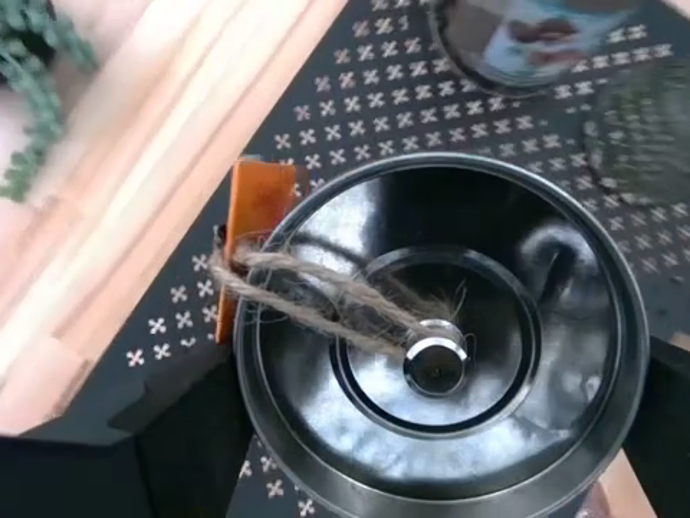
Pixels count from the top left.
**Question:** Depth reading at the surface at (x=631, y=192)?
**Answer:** Around 20.8 centimeters

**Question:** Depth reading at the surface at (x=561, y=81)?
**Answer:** Around 21.6 centimeters

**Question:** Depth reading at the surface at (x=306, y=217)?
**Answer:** Around 8.9 centimeters

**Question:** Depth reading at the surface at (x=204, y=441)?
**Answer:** Around 7.7 centimeters

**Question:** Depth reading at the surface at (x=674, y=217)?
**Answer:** Around 20.9 centimeters

